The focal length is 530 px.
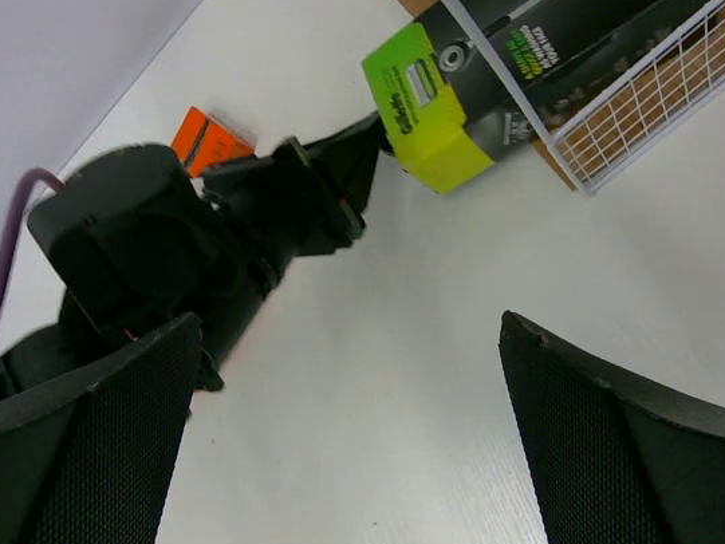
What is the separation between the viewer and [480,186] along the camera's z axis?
36.3cm

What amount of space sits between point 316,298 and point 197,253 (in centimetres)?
21.3

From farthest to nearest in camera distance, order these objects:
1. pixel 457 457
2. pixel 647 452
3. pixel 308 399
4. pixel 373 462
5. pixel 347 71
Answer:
1. pixel 347 71
2. pixel 308 399
3. pixel 373 462
4. pixel 457 457
5. pixel 647 452

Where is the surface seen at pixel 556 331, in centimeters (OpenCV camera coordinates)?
(11.7, 3.6, 31.8)

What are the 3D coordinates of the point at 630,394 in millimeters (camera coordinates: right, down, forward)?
(45, 21, 89)

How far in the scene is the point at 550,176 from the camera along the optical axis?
33.7 centimetres

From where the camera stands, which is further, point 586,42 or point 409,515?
point 409,515

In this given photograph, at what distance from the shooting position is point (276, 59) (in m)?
0.519

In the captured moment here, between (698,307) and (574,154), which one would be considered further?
(574,154)

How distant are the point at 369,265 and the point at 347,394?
0.323 feet

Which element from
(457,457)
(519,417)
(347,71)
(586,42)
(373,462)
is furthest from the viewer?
(347,71)

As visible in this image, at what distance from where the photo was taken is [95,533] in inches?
3.58

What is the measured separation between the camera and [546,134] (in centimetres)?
26.8

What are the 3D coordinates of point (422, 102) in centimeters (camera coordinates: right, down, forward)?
(3.7, -10.4, 31.8)

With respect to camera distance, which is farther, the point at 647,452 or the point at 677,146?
the point at 677,146

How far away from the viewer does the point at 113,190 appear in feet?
0.681

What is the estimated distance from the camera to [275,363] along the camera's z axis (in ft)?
1.454

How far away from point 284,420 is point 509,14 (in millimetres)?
333

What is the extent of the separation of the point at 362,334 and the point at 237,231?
0.485 ft

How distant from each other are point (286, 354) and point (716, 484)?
15.46 inches

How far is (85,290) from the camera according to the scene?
0.206 m

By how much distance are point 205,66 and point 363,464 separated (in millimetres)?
470

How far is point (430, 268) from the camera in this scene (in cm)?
37.4
